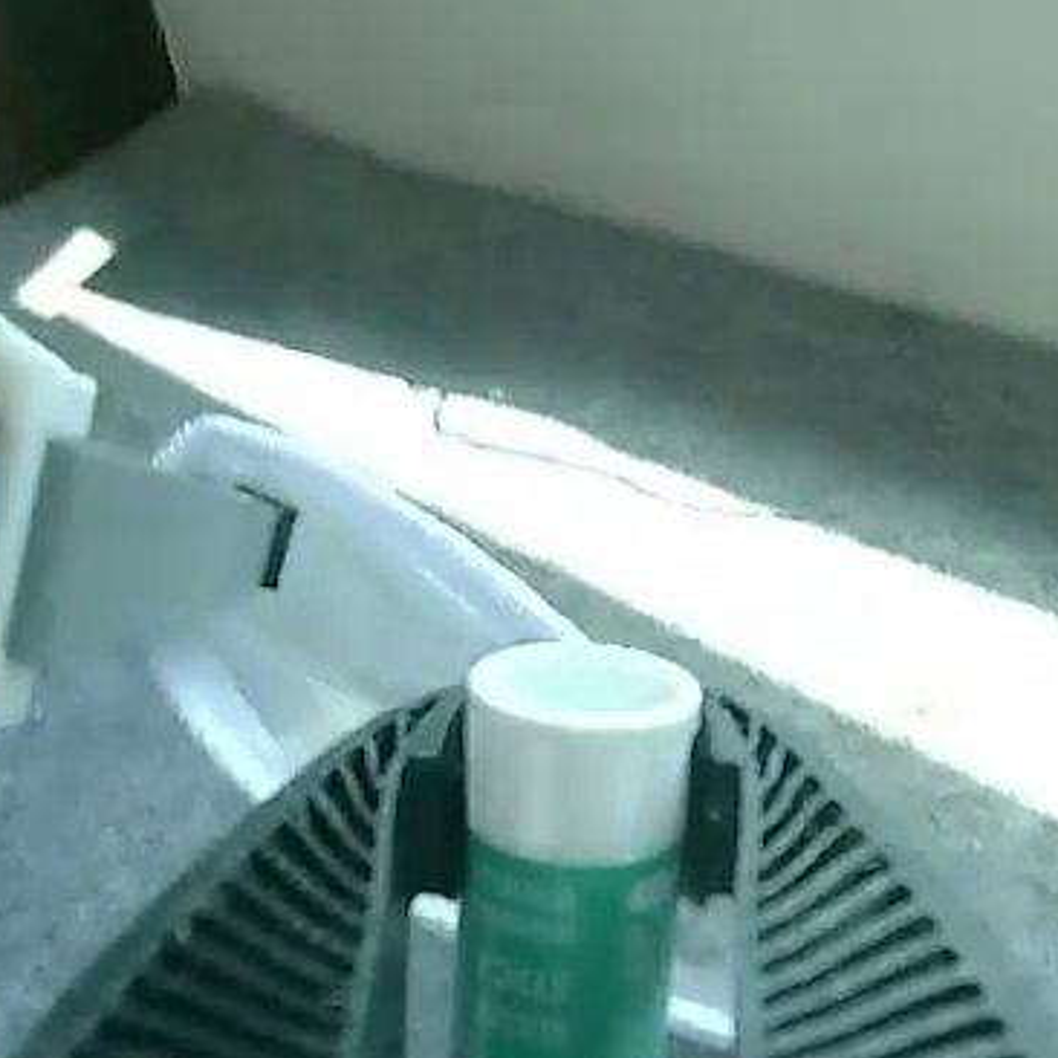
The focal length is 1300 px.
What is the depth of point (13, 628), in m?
0.14
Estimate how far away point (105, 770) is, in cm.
41.6
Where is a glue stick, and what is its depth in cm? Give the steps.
Location: (570, 969)
Opposite edges: (460, 901), (674, 908)
Span in the image = √((674 - 460)² + (908 - 901)²) = 214 px
Real span ≈ 1.9 cm
Distance = focal length · real span / span in the image = 1300 · 1.9 / 214 = 11.5 cm
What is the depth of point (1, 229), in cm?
67.8
